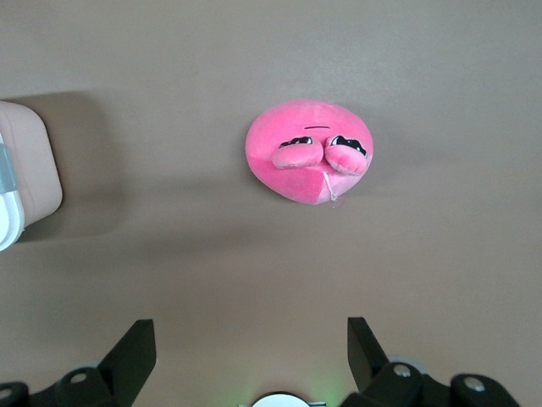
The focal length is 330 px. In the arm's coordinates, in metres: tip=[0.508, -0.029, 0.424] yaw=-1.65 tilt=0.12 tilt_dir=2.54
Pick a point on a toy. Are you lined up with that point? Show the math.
Toy: at (307, 147)
Going straight down, the gripper lands at: (277, 194)
Error right in the picture ≈ 0.040 m
Error up in the picture ≈ 0.074 m
Picture right, in the arm's axes = (cos(yaw), sin(yaw)) = (cos(-1.65), sin(-1.65)) = (-0.079, -0.997)
Picture up, in the arm's axes = (-sin(yaw), cos(yaw)) = (0.997, -0.079)
Move = error right * picture right + error up * picture up = 0.040 * (-0.079, -0.997) + 0.074 * (0.997, -0.079) = (0.071, -0.046) m
Target = tip + move = (0.508, -0.029) + (0.071, -0.046) = (0.579, -0.075) m
Length of the move = sqrt(0.071^2 + (-0.046)^2) = 0.085 m
Lined up (within 0.02 m)? 0.085 >= 0.02, so no
